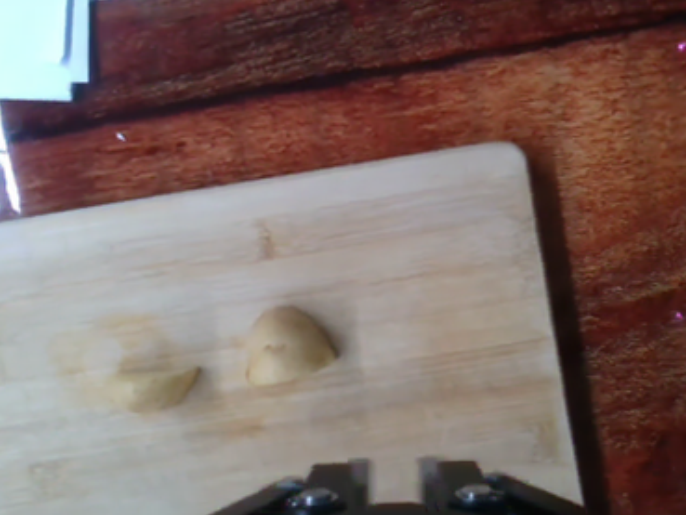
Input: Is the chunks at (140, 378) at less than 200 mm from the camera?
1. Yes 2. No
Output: 2
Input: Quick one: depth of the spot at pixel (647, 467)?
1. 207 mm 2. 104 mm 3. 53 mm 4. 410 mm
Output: 4
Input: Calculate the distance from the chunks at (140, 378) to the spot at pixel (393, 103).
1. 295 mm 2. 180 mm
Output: 2
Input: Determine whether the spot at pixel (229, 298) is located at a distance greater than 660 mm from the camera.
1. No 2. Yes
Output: 1
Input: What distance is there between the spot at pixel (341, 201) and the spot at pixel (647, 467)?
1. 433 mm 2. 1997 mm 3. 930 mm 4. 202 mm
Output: 4
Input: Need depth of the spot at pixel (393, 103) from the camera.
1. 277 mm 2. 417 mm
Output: 2
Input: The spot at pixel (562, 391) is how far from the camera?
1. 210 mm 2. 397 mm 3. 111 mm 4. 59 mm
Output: 2
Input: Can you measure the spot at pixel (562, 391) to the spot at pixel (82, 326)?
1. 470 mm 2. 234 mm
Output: 2
